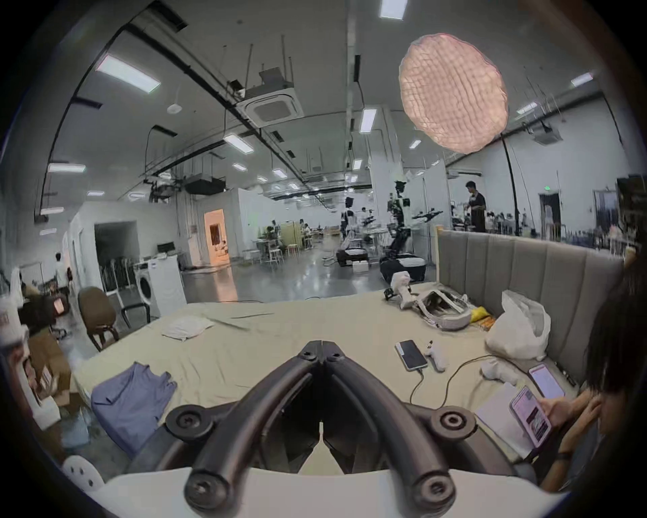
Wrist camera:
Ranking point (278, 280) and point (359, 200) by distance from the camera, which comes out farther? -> point (359, 200)
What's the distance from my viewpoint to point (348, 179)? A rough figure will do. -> 7.6 m
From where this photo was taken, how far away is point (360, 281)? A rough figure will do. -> 3.1 m
